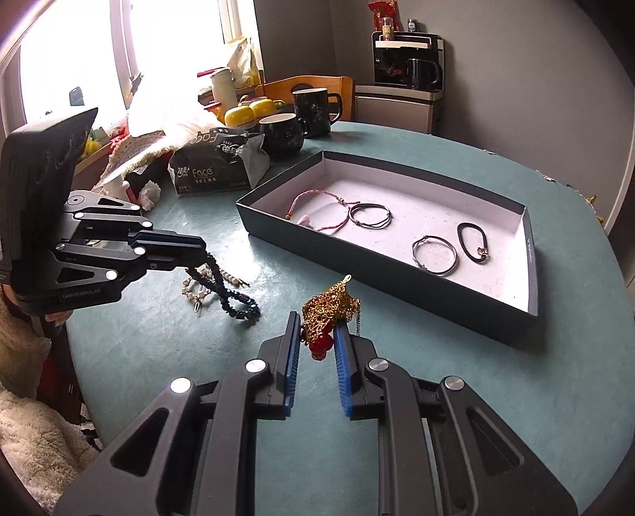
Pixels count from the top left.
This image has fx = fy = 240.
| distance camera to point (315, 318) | 12.0cm. |
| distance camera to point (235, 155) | 31.8cm. |
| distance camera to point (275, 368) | 7.9cm. |
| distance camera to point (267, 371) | 7.5cm. |
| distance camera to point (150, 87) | 28.6cm. |
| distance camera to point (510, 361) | 12.9cm. |
